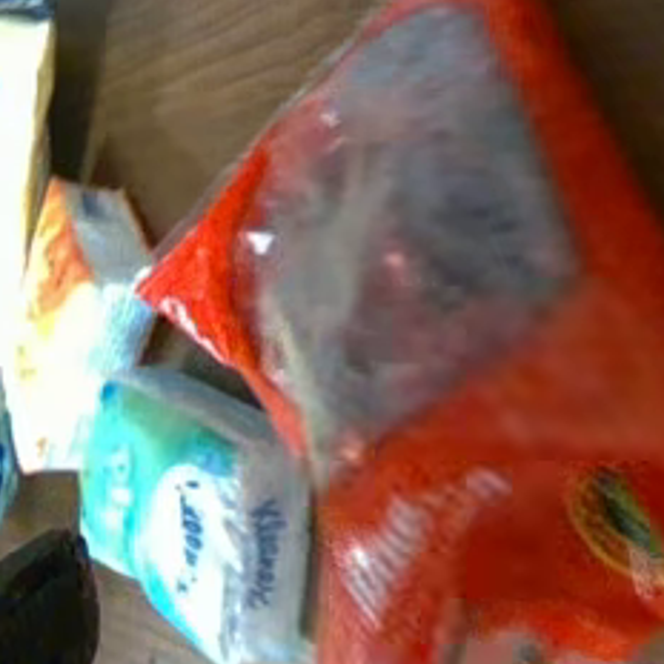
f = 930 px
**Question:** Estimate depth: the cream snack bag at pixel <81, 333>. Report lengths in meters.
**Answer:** around 0.251 m

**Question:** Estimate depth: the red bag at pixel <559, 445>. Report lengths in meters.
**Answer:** around 0.112 m

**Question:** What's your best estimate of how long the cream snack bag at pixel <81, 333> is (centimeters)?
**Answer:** around 8.3 cm

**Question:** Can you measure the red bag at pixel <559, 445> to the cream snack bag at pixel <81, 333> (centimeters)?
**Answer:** around 18.0 cm

